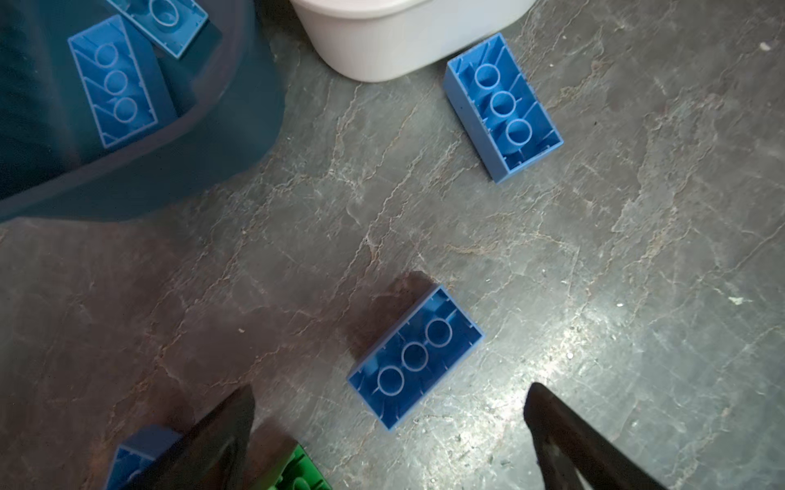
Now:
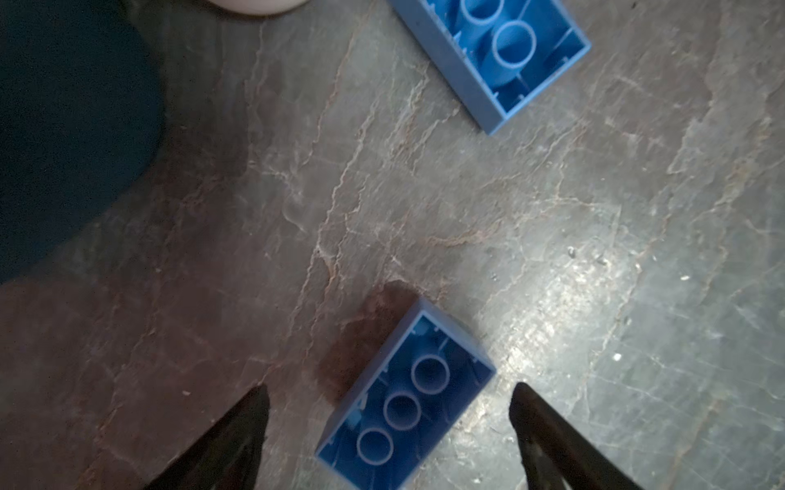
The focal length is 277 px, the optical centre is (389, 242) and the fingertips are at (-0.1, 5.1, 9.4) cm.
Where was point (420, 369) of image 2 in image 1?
[431, 328]
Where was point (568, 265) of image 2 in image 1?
[541, 281]
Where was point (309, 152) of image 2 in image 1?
[373, 172]
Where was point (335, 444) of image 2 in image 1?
[362, 373]
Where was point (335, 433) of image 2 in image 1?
[364, 364]
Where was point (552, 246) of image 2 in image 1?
[531, 266]
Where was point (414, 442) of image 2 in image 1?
[419, 382]
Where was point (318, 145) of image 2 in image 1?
[380, 168]
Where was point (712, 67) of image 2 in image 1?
[641, 169]
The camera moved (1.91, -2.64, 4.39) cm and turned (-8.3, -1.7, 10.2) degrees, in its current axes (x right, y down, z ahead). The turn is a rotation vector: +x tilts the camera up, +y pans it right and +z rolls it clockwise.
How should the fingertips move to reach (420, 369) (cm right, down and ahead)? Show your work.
Match in image 1: (431, 328)
Lens distortion: small
Corrected for the turn = (431, 328) rotated by (8.3, 1.7, -10.2) degrees = (449, 277)
Parallax in y = 277 − 369 = -92 px
Pixels from centre = 277 − 242 = 35 px
Depth = (focal length × move down − pixels from centre × move ahead) ÷ parallax = (277 × (-2.64) − 35 × 4.39) ÷ (-92) = (-731.28 − 153.65) ÷ (-92) = -884.93 ÷ (-92) = 9.6 cm
Right of the camera ≈ 1.1 cm
Down from the camera ≈ 4.1 cm
Offset = (right, down, depth) − fingertips = (1.1, 4.1, 9.6) − (-0.1, 5.1, 9.4) = (1.2, -1.0, 0.2) cm
Would the fingertips close on that exact spot? maybe
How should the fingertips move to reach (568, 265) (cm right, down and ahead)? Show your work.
Match in image 1: (541, 281)
Lens distortion: small
Corrected for the turn = (541, 281) rotated by (8.3, 1.7, -10.2) degrees = (552, 213)
Parallax in y = 213 − 265 = -52 px
Pixels from centre = 213 − 242 = -29 px
Depth = (focal length × move down − pixels from centre × move ahead) ÷ parallax = (277 × (-2.64) − (-29) × 4.39) ÷ (-52) = (-731.28 − (-127.31)) ÷ (-52) = -603.97 ÷ (-52) = 11.6 cm
Right of the camera = (x − centre x) × depth ÷ focal length = (568 − 389) × 11.6 ÷ 277 = 7.5 cm
Down from the camera = (y − centre y) × depth ÷ focal length = (265 − 242) × 11.6 ÷ 277 = 1.0 cm
Offset = (right, down, depth) − fingertips = (7.5, 1.0, 11.6) − (-0.1, 5.1, 9.4) = (7.6, -4.1, 2.2) cm
Would the fingertips close on that exact spot? no
